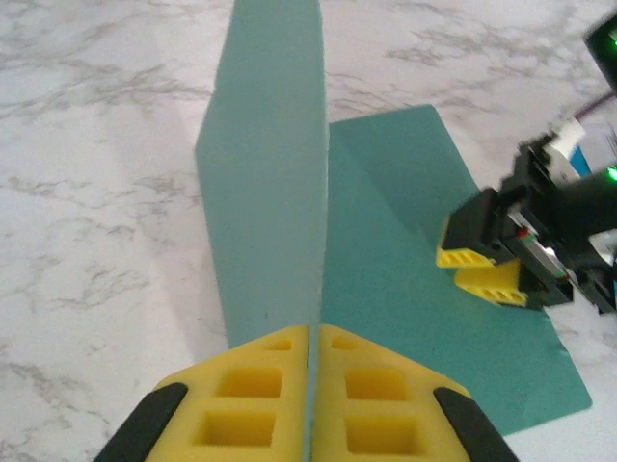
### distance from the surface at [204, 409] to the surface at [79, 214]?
34.9 centimetres.

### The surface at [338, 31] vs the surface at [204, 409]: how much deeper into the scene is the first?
39.9 centimetres.

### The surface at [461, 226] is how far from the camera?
27.4 centimetres.

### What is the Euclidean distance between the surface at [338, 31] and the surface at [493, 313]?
36.2 centimetres.

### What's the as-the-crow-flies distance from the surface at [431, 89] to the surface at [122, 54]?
35.7 centimetres.

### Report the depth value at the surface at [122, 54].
43.8 centimetres.

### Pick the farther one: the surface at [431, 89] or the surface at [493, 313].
The surface at [431, 89].

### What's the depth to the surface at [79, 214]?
34.4 centimetres.

